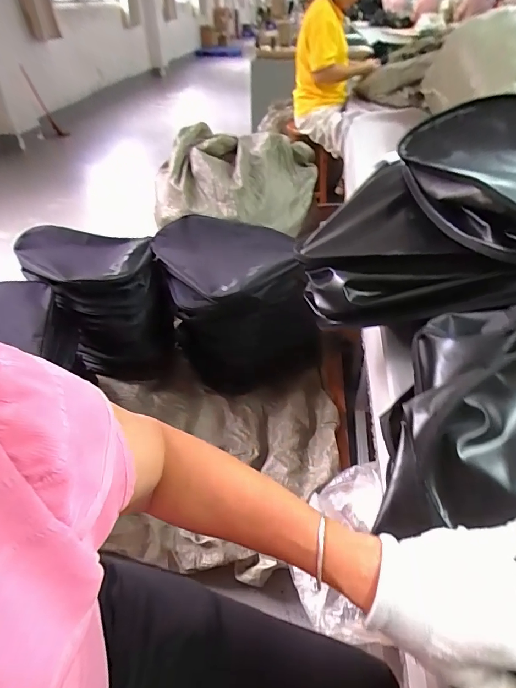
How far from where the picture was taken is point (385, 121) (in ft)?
5.93

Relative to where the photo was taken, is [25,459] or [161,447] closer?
[25,459]

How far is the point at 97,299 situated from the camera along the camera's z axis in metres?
1.22

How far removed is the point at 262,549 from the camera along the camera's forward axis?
0.33 m

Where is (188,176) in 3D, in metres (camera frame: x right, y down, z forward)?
(-0.270, -0.656, 1.604)

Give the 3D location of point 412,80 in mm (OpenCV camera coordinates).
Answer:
(706, -1203, 1869)

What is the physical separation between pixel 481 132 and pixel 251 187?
102.4 cm

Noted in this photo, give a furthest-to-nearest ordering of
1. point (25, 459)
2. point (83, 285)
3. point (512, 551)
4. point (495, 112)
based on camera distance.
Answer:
point (83, 285), point (495, 112), point (512, 551), point (25, 459)

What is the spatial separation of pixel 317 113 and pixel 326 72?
207 millimetres

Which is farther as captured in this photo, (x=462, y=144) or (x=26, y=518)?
(x=462, y=144)

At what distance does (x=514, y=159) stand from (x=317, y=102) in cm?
179.7

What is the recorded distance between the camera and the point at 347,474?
108.7 centimetres

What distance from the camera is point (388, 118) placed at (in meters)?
1.80

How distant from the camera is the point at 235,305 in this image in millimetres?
1241

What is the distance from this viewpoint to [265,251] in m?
1.41

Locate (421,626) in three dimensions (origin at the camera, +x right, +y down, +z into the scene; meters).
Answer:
(0.111, 0.192, 0.278)

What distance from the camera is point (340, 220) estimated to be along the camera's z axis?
2.371ft

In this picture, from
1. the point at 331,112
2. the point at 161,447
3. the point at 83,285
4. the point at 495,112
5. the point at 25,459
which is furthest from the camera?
the point at 331,112

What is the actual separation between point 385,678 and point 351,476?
624 millimetres

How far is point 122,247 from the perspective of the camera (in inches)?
54.66

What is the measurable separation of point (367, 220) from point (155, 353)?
3.117 feet

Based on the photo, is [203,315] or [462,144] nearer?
[462,144]

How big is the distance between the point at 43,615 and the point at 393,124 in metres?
2.10
